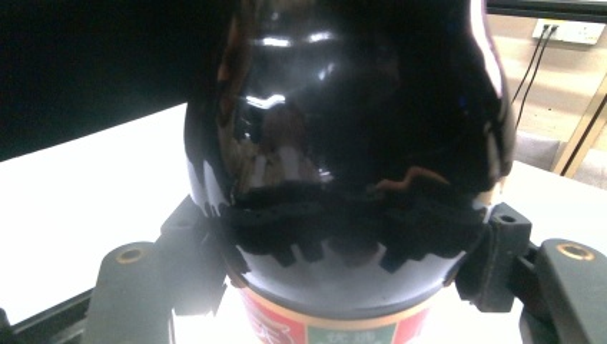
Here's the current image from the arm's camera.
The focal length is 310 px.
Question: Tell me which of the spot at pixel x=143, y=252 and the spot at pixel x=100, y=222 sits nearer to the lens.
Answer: spot at pixel x=143, y=252

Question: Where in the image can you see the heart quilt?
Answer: Heart quilt not visible.

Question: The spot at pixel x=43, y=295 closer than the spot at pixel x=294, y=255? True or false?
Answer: False.

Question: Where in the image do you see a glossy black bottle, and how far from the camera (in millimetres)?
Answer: x=351, y=129, 53 millimeters

